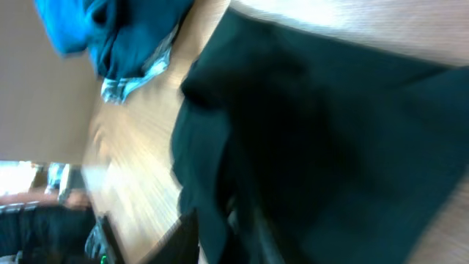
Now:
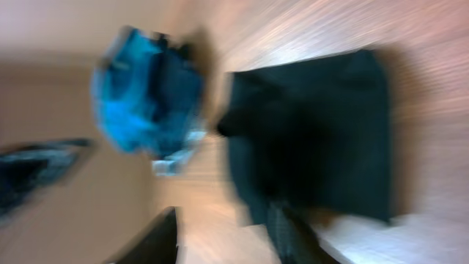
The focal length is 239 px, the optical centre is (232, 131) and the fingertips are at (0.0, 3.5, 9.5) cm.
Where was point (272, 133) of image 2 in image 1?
[264, 124]
